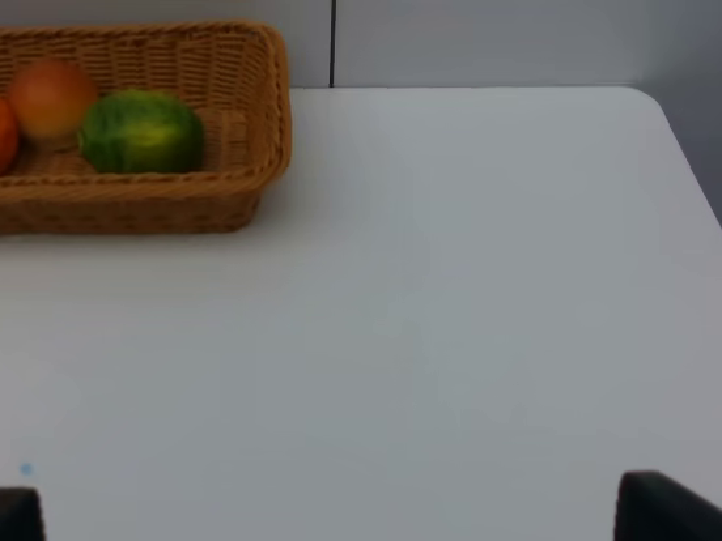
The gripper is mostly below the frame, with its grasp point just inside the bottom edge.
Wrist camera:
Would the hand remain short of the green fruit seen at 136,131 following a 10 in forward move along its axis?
yes
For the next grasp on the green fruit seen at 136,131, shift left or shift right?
left
